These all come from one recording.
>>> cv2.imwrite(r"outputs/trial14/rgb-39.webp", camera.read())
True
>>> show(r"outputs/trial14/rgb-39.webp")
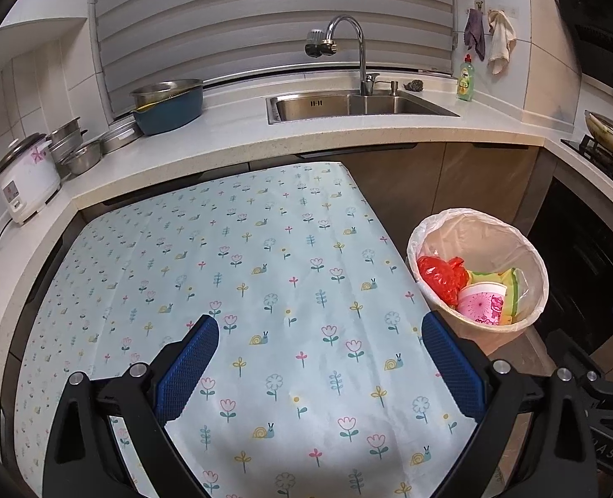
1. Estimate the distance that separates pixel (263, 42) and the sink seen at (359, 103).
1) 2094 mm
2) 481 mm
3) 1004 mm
2) 481 mm
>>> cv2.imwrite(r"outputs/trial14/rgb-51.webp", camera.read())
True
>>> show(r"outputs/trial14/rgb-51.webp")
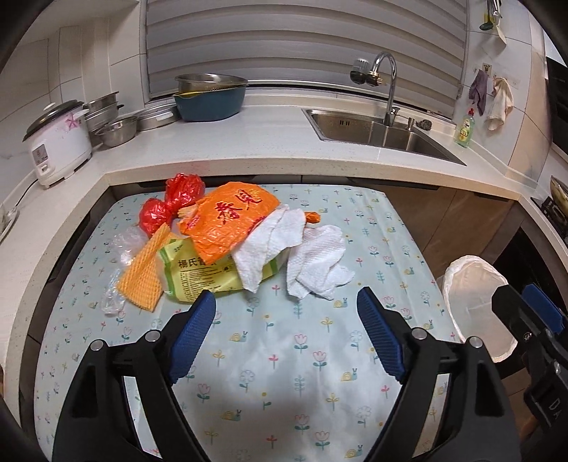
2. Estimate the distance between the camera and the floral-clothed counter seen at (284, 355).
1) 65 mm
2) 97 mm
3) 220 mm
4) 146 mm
3) 220 mm
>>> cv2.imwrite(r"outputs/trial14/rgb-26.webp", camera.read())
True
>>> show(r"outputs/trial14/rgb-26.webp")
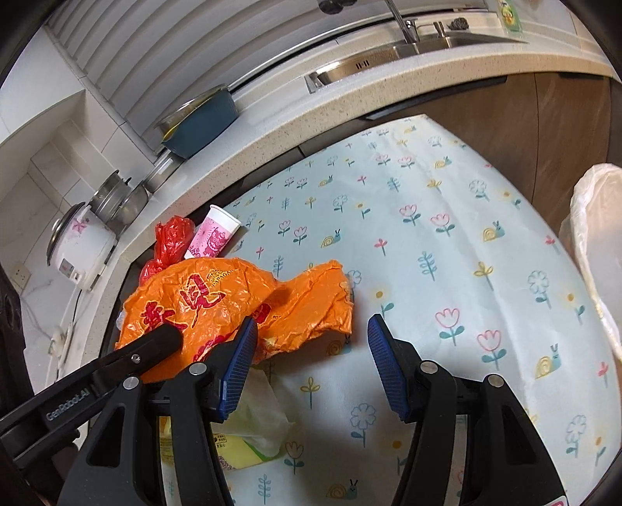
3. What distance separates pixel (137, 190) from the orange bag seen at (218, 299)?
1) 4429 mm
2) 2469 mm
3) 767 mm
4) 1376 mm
3) 767 mm
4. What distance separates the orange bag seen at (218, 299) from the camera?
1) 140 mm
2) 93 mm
1) 140 mm
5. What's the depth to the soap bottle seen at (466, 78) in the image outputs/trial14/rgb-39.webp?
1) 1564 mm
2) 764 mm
2) 764 mm
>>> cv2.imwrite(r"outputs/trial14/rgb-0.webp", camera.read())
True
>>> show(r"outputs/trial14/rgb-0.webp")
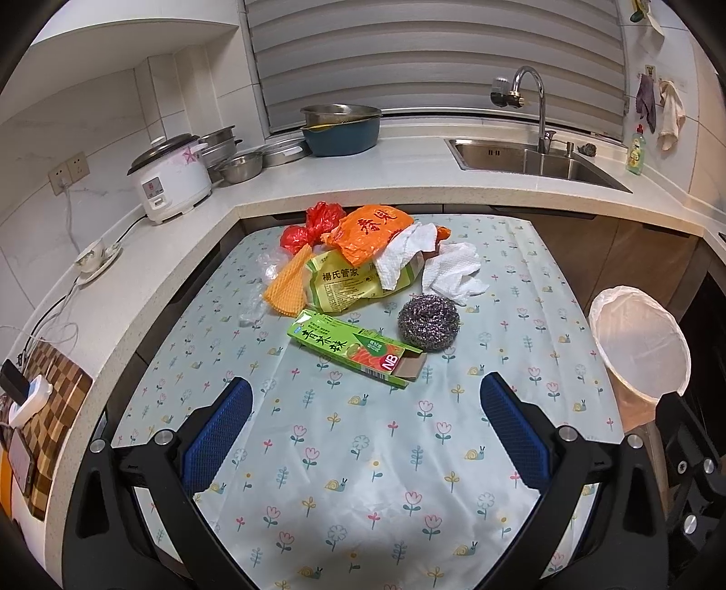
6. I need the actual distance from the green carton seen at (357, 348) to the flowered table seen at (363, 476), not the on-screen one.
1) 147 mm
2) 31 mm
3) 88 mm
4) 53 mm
1) 147 mm
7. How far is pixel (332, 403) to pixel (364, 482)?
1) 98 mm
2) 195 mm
1) 98 mm
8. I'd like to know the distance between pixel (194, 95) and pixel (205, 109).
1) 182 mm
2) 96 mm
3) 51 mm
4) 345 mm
2) 96 mm
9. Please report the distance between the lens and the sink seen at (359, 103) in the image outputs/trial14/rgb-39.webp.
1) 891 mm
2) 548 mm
1) 891 mm
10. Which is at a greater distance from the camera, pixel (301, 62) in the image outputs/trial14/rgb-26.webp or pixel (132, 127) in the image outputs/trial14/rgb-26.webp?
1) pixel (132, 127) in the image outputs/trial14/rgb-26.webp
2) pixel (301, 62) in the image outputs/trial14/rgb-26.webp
1) pixel (132, 127) in the image outputs/trial14/rgb-26.webp
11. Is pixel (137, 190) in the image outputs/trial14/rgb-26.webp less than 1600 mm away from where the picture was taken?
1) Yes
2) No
1) Yes
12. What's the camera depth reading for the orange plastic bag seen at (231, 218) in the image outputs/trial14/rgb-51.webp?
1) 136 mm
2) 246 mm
2) 246 mm
